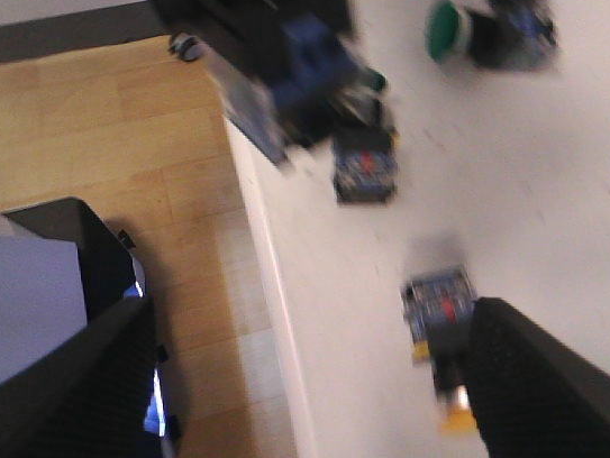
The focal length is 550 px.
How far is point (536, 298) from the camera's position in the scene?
350 mm

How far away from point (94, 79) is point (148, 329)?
44.82 inches

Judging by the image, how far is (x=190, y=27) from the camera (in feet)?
0.515

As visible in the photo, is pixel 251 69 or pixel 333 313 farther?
pixel 333 313

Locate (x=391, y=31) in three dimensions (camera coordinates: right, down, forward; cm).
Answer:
(6.2, -14.2, 39.4)

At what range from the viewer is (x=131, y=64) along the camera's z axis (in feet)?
3.742

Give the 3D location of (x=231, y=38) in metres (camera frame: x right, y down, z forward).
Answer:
(-0.019, -0.049, 0.140)

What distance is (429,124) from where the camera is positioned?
380 mm

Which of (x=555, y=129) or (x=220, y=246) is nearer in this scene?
(x=555, y=129)

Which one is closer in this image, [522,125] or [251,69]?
[251,69]

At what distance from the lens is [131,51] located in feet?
3.763

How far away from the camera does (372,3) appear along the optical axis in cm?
39.7

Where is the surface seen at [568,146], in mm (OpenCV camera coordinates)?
(182, -57, 380)

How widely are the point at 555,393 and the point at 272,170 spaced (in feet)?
0.967

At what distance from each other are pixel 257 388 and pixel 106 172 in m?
0.508

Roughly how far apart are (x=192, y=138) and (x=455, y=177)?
0.824m

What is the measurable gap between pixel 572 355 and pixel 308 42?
0.302 ft

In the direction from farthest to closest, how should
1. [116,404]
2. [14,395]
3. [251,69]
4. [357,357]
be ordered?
[357,357] → [251,69] → [116,404] → [14,395]

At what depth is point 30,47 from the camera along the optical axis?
1.087 meters

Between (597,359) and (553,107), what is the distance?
0.564 feet

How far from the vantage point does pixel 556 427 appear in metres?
0.082

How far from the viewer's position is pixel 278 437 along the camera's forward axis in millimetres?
1009

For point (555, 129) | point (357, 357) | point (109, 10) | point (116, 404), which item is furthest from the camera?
point (109, 10)
